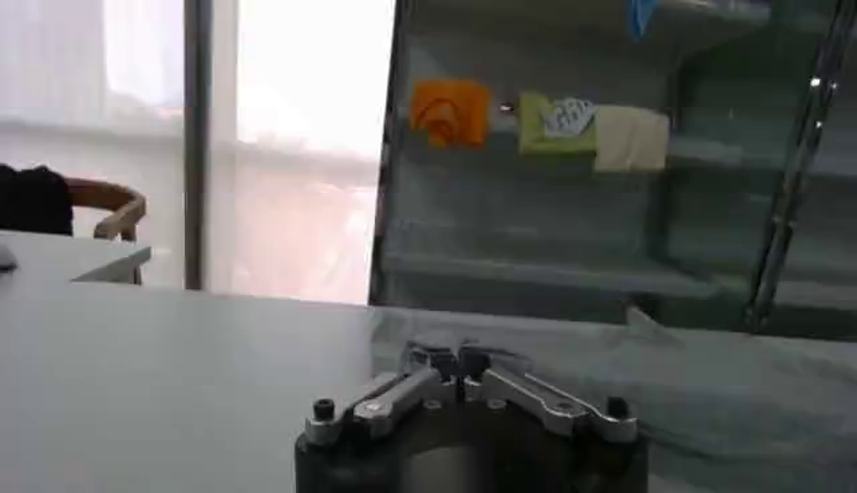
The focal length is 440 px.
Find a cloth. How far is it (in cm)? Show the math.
Position in the image: (450, 102)
Opposite edges: (411, 111), (486, 115)
Apparent size = √((486 − 411)² + (115 − 111)²) = 75 px
Real size ≈ 17.6 cm
Depth = focal length × real size / apparent size = 440 × 17.6 / 75 = 103.3 cm
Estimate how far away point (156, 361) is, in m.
0.38
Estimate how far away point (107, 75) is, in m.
1.55
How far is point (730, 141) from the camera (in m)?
1.29
